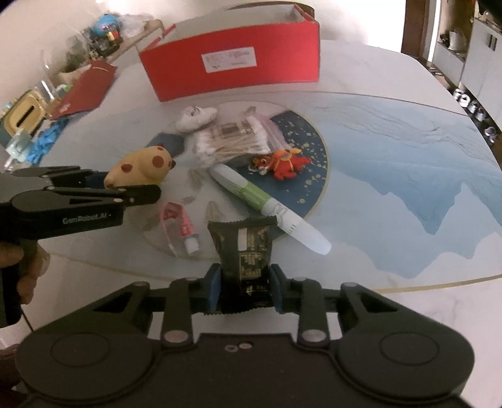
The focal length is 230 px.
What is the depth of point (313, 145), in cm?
25.2
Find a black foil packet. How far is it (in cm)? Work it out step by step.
Pixel: (243, 244)
Endpoints: (242, 220), (250, 309)
Size in pixels = √((250 - 242)² + (309 - 220)²) = 89 px
Actual size ≈ 5.3 cm
Distance from the camera = focal length · actual size / size in pixels = 230 · 5.3 / 89 = 13.7 cm
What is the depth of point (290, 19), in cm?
36.9
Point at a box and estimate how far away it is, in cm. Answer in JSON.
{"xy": [218, 50], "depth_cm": 28.2}
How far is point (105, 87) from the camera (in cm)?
47.9
